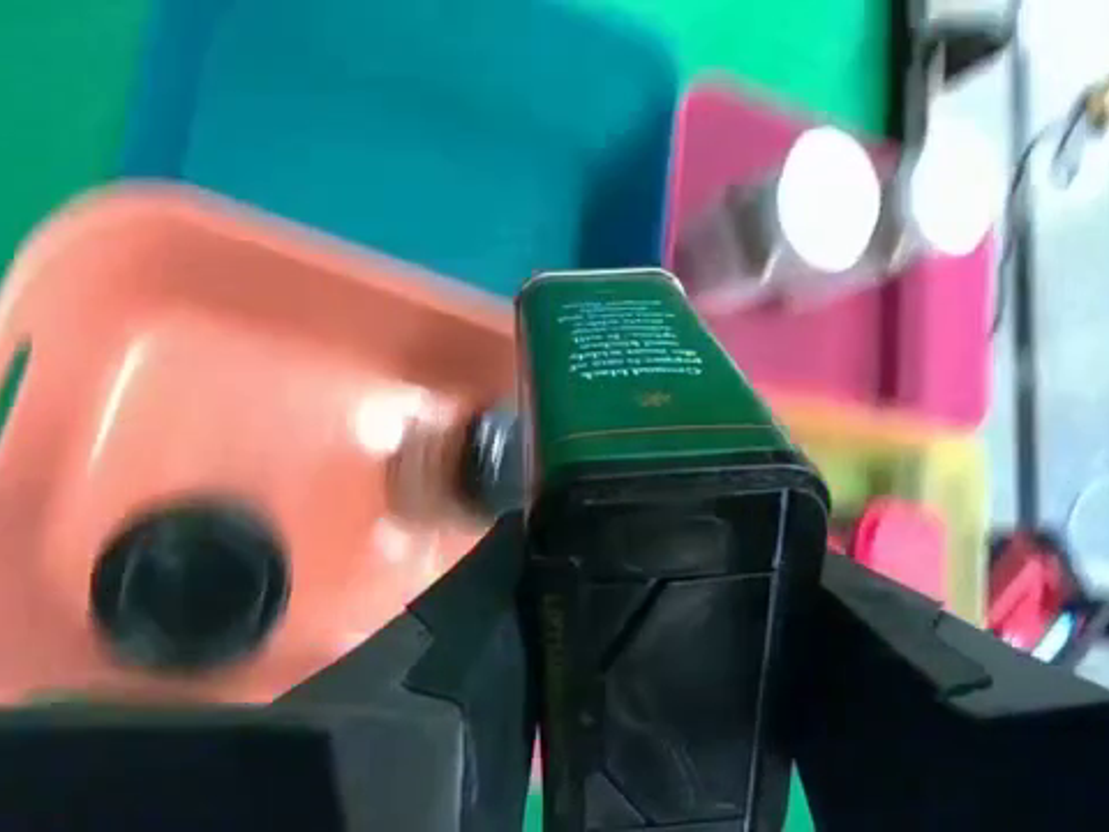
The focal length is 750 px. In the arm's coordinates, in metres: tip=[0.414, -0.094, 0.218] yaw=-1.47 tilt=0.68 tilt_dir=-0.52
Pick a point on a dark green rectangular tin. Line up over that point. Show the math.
Dark green rectangular tin: at (652, 440)
Where the gripper would land: (371, 552)
Gap right in the picture ≈ -0.016 m (as if seen from straight overhead; perspective puts the point's pixel right of the landing spot)
Gap up in the picture ≈ 0.011 m
Picture right, in the arm's axes = (cos(yaw), sin(yaw)) = (cos(-1.47), sin(-1.47)) = (0.101, -0.995)
Picture up, in the arm's axes = (-sin(yaw), cos(yaw)) = (0.995, 0.101)
Move = gap right × picture right + gap up × picture up = -0.016 × (0.101, -0.995) + 0.011 × (0.995, 0.101) = (0.009, 0.017) m
Goal = tip + move = (0.414, -0.094) + (0.009, 0.017) = (0.423, -0.077) m
Length of the move = √(0.009² + 0.017²) = 0.019 m
Lined up before moving (within 0.02 m)? 0.019 < 0.02, so yes
